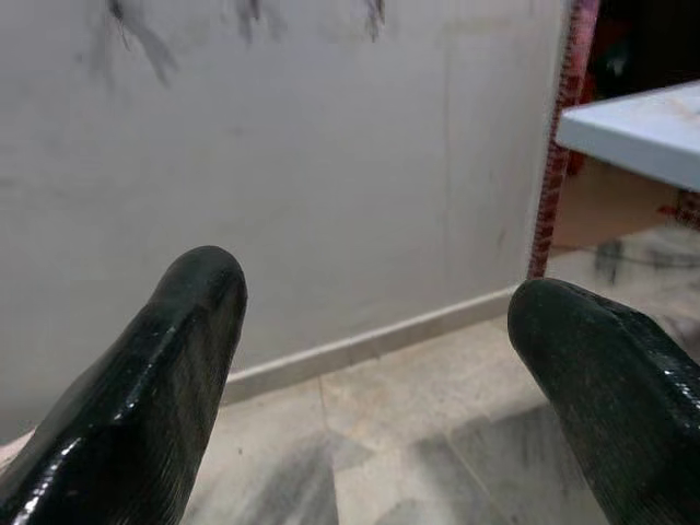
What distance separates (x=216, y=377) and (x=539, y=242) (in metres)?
1.301

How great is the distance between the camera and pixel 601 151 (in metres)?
0.597

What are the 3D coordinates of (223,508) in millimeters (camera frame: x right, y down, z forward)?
(-270, 518, 934)

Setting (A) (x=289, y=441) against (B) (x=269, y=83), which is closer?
(B) (x=269, y=83)

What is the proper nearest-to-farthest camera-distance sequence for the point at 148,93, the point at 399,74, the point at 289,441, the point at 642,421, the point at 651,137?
1. the point at 642,421
2. the point at 651,137
3. the point at 148,93
4. the point at 399,74
5. the point at 289,441

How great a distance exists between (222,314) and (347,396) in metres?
1.114

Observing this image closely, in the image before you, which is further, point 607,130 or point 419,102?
point 419,102

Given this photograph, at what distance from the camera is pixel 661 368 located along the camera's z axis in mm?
64

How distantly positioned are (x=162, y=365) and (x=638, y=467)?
70 millimetres

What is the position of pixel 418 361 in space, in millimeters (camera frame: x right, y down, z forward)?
(180, 276, 1228)

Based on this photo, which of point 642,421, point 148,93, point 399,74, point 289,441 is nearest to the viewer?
point 642,421

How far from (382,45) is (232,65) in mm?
295

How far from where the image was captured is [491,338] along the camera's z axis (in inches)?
50.45

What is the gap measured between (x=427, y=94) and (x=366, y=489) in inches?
33.49

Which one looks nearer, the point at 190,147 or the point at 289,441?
the point at 190,147

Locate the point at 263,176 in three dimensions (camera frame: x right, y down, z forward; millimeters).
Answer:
(-184, -173, 920)

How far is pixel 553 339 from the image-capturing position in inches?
3.48

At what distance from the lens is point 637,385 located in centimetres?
6.5

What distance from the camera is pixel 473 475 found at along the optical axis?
95.0cm

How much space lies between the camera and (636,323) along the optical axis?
7.3 centimetres

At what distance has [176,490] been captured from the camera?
0.069 m

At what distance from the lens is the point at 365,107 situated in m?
0.928

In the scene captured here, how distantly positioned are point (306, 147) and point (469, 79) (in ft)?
1.289
